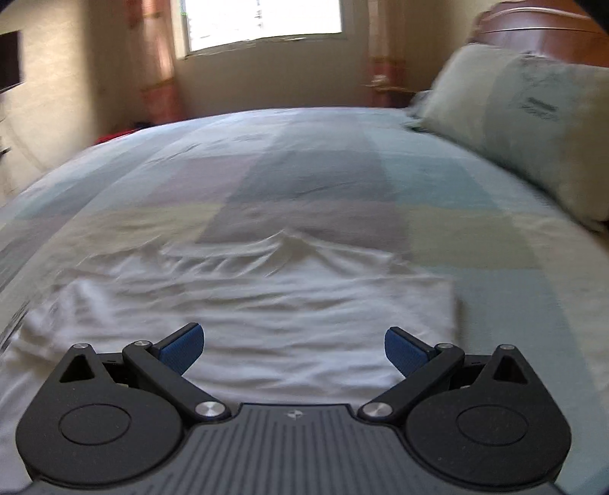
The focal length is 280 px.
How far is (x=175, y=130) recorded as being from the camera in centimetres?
102.4

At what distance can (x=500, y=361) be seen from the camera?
2.76 inches

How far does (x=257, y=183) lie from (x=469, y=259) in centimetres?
33.8

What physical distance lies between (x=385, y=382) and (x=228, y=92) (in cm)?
249.2

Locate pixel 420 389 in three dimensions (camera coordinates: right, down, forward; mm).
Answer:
(34, 35, 66)

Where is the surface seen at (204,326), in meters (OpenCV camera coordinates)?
(-0.075, 0.053, 0.220)

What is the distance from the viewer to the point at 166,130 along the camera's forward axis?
1.11 m

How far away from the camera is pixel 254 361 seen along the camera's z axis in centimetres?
19.1

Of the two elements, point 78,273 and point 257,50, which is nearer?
point 78,273

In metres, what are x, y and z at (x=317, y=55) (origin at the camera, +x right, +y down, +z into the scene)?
(0.170, -1.632, 1.804)

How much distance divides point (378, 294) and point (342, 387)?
0.10 meters

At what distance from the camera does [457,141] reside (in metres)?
0.61

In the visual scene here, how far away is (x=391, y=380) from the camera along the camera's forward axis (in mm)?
163

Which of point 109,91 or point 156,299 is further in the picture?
point 109,91

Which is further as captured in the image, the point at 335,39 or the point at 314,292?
the point at 335,39

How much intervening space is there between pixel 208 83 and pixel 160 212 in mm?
2225

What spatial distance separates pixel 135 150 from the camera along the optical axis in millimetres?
834

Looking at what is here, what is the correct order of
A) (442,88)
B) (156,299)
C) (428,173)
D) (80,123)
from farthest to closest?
(80,123) → (442,88) → (428,173) → (156,299)

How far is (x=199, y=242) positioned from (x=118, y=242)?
0.466ft

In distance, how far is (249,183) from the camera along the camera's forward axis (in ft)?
1.51

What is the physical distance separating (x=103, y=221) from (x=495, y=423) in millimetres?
544

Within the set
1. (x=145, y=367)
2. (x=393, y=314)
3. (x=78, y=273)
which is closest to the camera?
(x=145, y=367)

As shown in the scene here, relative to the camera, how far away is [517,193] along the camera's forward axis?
0.40m
